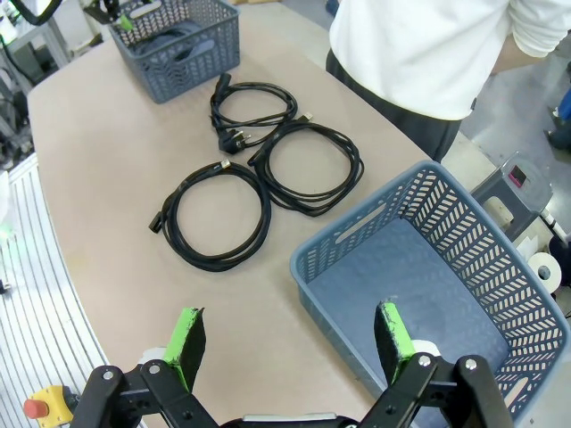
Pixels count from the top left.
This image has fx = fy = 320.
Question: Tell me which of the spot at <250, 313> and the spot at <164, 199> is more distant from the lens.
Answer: the spot at <164, 199>

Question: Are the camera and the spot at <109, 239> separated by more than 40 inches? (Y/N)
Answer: N

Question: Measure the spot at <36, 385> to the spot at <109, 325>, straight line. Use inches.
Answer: 13.5 inches

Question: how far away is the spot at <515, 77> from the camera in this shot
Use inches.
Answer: 79.9 inches

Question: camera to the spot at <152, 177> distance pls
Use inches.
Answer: 19.7 inches

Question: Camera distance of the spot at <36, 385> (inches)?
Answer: 18.2 inches

